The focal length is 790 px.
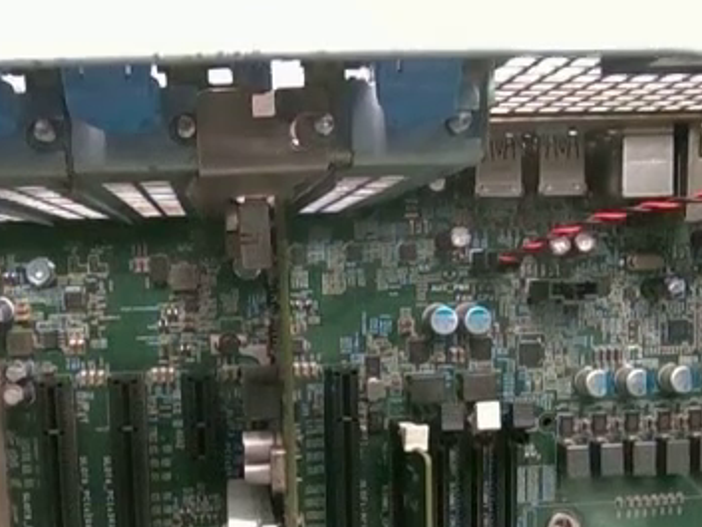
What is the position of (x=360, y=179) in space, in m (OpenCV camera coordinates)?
(0.001, -0.014, 0.140)

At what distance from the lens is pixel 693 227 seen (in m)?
0.247

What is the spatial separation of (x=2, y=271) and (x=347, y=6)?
0.169 m

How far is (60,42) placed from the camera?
0.075 meters

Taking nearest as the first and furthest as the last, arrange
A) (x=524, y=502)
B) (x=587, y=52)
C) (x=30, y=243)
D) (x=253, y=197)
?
(x=587, y=52), (x=253, y=197), (x=30, y=243), (x=524, y=502)

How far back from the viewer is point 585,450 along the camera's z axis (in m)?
0.235

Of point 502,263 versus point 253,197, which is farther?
point 502,263

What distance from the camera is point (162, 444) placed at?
0.220m

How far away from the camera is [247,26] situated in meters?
0.077

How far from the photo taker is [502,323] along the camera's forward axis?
0.237m

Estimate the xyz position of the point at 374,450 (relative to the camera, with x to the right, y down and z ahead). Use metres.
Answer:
(0.007, 0.055, 0.230)

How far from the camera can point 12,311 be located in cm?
21.3

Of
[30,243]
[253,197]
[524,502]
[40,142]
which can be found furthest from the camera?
[524,502]

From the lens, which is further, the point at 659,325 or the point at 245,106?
the point at 659,325

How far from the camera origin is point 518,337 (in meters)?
0.238

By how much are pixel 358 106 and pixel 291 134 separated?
11 millimetres

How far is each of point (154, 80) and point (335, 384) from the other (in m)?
0.131

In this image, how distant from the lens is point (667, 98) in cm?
19.2

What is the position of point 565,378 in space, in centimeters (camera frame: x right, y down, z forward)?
(6.4, 3.5, 24.0)

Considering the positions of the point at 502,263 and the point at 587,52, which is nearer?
the point at 587,52

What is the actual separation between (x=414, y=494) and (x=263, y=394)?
7.0cm

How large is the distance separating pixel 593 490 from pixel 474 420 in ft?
0.168

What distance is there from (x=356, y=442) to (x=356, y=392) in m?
0.015
